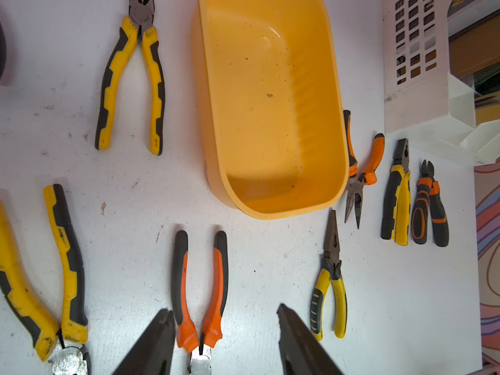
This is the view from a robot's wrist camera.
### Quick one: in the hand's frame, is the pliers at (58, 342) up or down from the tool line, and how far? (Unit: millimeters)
It's 88mm down in the gripper's frame.

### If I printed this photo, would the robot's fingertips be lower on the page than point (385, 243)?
Yes.

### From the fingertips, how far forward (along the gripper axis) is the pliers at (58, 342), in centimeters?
That'd be 4.6cm.

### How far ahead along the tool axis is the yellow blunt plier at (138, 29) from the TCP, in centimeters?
Estimated 19.8cm.

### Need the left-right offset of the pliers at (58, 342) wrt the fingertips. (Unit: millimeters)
Best guess: 131mm left.

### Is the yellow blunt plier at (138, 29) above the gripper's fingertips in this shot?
Yes.

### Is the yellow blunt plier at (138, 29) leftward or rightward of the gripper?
It's left for the yellow blunt plier at (138, 29).

